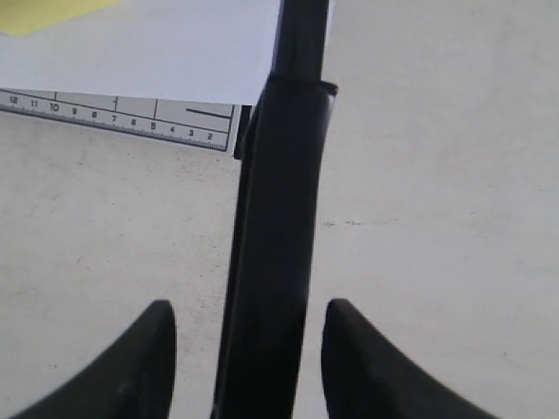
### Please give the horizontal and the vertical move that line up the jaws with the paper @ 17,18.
left: 104 millimeters and up: 78 millimeters

